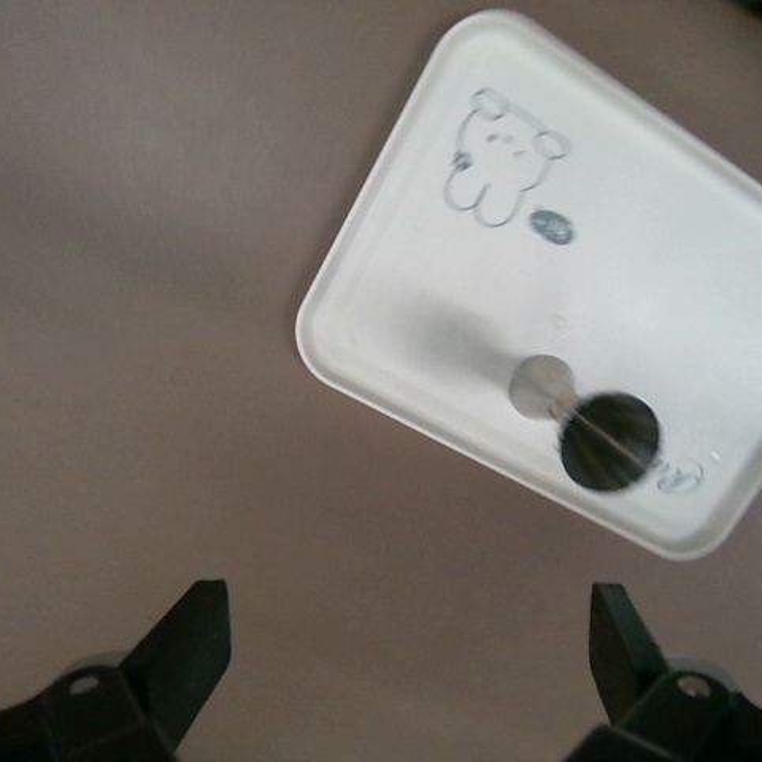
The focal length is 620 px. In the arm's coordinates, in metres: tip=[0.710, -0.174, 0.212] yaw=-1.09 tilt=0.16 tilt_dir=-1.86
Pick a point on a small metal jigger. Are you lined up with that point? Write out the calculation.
Small metal jigger: at (610, 435)
Where the gripper would land: (390, 421)
Error right in the picture ≈ 0.092 m
Error up in the picture ≈ 0.020 m (measured in the arm's xy plane; from this camera angle, the point appears below the landing spot)
Picture right, in the arm's axes = (cos(yaw), sin(yaw)) = (cos(-1.09), sin(-1.09)) = (0.462, -0.887)
Picture up, in the arm's axes = (-sin(yaw), cos(yaw)) = (0.887, 0.462)
Move = error right × picture right + error up × picture up = 0.092 × (0.462, -0.887) + 0.020 × (0.887, 0.462) = (0.060, -0.072) m
New position = tip + move = (0.710, -0.174) + (0.060, -0.072) = (0.770, -0.246) m
Distance to move = √(0.060² + (-0.072)²) = 0.094 m
Lined up (within 0.02 m)? 0.094 ≥ 0.02, so no
